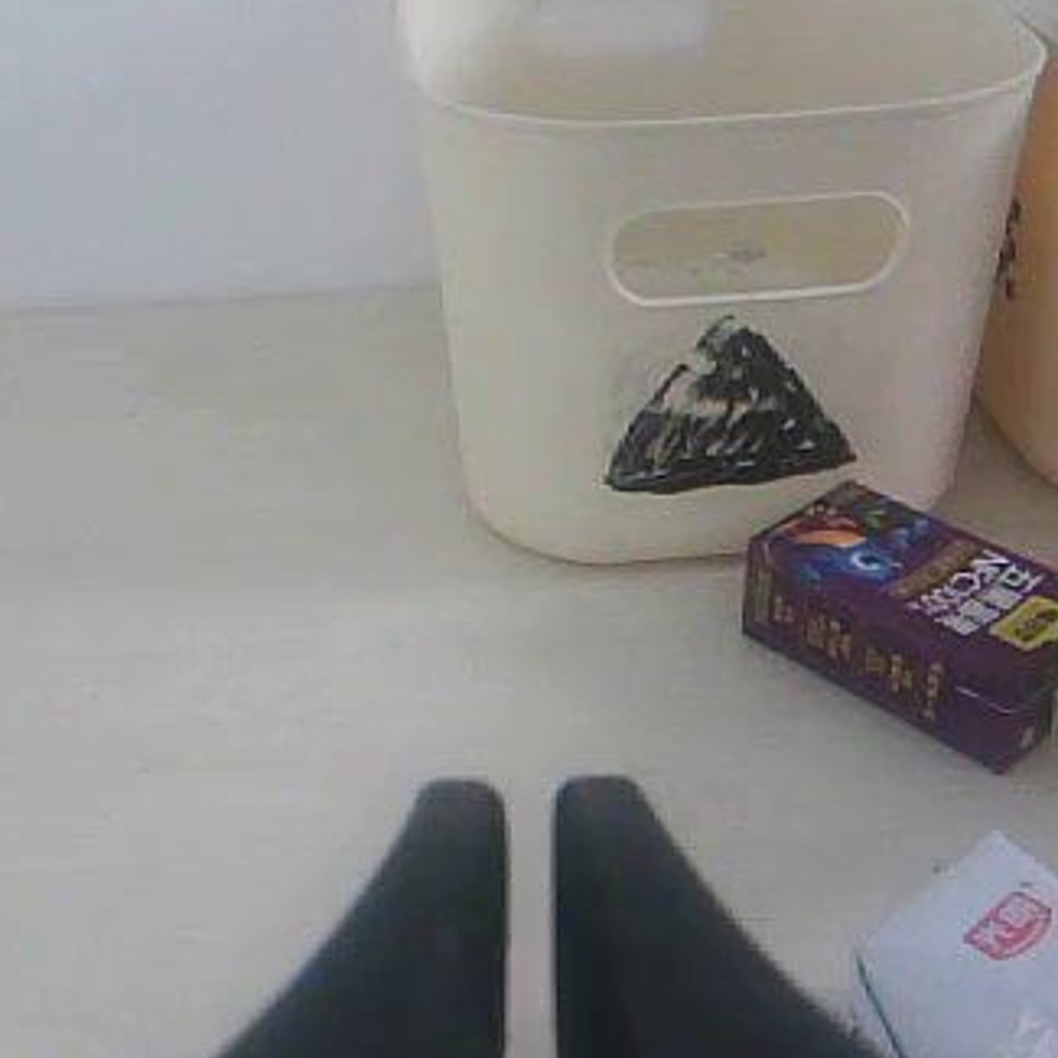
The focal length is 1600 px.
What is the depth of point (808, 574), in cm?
42.3
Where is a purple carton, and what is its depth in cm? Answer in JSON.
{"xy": [942, 626], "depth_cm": 39.9}
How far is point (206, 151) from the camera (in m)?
0.64
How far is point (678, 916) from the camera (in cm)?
9.2
